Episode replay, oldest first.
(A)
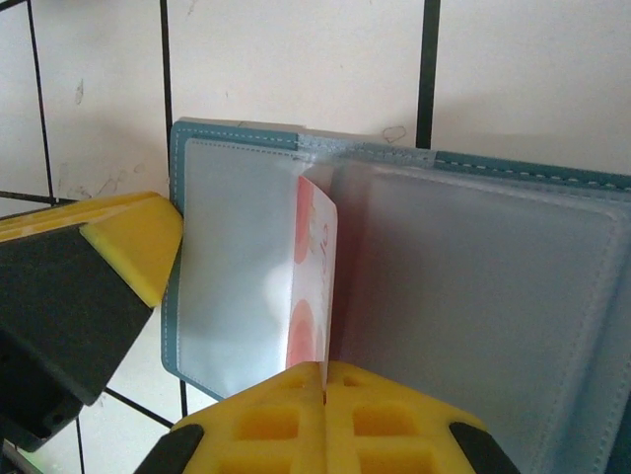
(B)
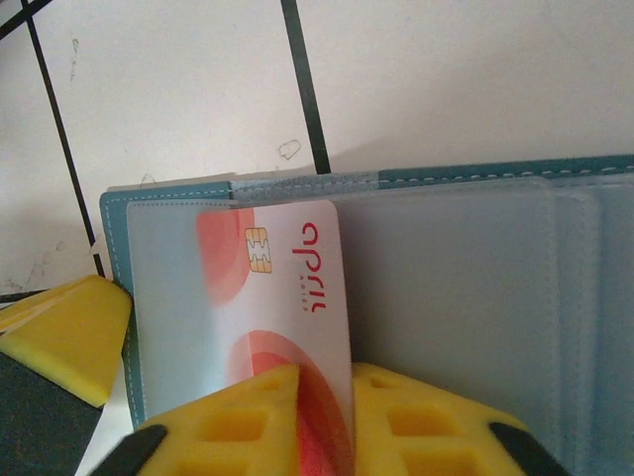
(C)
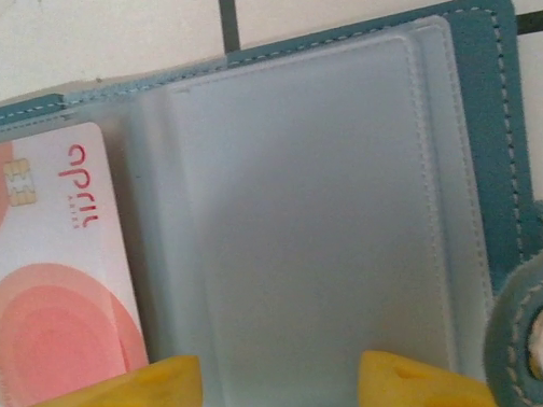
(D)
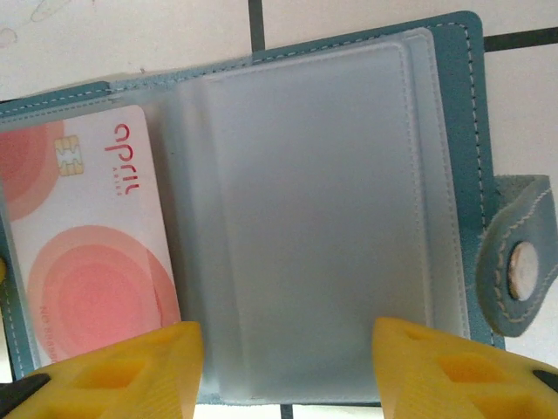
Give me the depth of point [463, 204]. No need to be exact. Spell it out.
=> nine centimetres
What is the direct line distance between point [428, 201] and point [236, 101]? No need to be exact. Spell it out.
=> six centimetres
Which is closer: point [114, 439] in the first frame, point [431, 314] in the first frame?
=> point [431, 314] in the first frame
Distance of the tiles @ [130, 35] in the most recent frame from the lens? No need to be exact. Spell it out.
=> ten centimetres
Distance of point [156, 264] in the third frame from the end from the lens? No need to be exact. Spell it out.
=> thirteen centimetres
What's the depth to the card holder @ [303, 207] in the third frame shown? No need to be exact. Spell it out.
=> nine centimetres
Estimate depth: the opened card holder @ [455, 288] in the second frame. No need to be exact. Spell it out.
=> eight centimetres
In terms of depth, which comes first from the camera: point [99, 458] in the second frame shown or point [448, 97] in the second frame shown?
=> point [448, 97] in the second frame shown
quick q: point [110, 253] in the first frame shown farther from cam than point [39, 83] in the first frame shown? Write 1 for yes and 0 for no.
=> 0
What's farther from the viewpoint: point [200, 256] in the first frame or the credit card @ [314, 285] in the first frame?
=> point [200, 256] in the first frame
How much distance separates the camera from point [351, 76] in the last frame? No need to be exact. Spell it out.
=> nine centimetres
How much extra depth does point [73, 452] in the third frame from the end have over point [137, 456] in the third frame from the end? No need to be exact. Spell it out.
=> five centimetres
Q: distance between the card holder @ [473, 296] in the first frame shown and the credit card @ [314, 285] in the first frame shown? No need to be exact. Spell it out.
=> four centimetres
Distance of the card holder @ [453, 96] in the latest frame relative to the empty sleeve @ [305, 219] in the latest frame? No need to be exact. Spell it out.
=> five centimetres
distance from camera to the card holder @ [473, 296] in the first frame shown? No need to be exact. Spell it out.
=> ten centimetres
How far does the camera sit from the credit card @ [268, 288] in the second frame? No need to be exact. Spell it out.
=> nine centimetres
